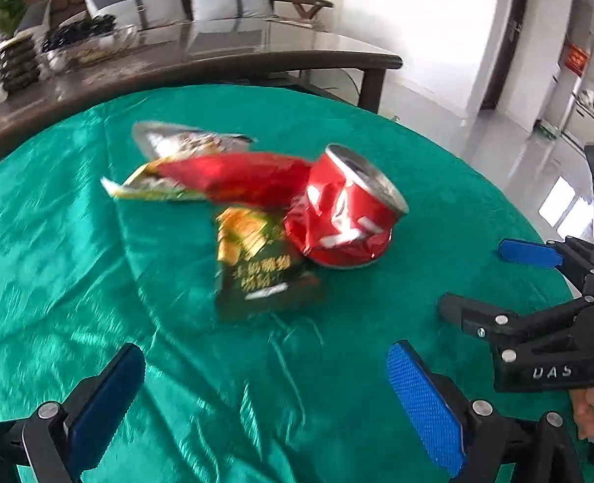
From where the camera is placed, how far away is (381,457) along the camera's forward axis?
10.5cm

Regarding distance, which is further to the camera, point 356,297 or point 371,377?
point 356,297

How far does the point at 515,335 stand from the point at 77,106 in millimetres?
493

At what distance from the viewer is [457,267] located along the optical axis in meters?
0.19

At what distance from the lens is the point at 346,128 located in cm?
31.8

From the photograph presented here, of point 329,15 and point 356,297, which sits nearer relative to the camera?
point 356,297

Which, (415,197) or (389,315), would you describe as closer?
(389,315)

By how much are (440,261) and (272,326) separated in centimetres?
12.8

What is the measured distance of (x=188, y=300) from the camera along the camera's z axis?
0.15 meters

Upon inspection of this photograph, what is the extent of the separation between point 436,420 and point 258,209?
14.5 cm

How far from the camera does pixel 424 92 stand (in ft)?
6.91

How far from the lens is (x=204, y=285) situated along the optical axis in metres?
0.16

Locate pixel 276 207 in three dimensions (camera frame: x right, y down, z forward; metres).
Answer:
(-0.012, -0.021, 0.181)

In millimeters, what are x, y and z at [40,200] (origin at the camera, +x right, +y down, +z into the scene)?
(-220, -41, 189)

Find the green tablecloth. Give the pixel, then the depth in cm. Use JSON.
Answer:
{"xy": [22, 309], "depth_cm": 12.2}

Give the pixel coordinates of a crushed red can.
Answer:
(341, 211)

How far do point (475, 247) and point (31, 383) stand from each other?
0.31m

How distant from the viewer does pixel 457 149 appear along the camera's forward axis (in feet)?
4.92

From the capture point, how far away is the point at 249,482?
9.1 centimetres
